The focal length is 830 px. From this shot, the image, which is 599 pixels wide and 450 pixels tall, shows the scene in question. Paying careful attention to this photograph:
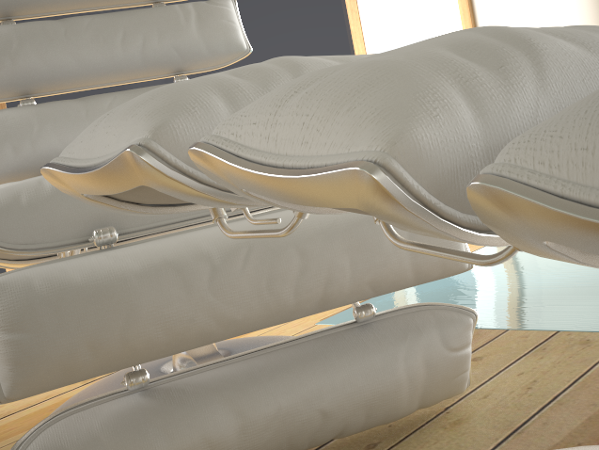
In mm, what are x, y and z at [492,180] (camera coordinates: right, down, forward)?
(60, -14, 258)

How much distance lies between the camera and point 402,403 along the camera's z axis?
1.00 metres

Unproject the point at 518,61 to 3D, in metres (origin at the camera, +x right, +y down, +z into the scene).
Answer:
(0.10, -0.07, 0.37)

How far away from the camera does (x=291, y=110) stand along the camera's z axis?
0.35 m

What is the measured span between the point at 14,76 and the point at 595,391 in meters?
1.06

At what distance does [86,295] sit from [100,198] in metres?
0.35

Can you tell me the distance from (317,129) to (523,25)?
4654 mm

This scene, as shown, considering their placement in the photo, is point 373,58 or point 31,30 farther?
point 31,30

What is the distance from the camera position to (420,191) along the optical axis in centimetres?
31

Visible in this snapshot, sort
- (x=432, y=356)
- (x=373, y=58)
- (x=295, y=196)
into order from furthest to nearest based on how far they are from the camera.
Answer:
(x=432, y=356), (x=373, y=58), (x=295, y=196)

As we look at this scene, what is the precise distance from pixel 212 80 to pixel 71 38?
1.08 meters

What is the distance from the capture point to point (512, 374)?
116 cm

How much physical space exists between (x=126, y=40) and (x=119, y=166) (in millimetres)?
1126

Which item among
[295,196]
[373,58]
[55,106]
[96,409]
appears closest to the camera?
[295,196]

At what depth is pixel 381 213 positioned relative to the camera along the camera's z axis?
32cm

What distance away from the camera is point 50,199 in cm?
92

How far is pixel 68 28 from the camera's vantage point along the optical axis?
148 centimetres

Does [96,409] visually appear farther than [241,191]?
Yes

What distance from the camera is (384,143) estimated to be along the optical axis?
1.00 feet

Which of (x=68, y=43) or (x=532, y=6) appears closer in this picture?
(x=68, y=43)

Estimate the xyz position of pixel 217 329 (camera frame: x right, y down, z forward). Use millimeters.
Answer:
(-87, 111, 896)

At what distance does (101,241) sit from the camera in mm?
911

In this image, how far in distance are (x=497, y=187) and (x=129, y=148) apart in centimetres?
22
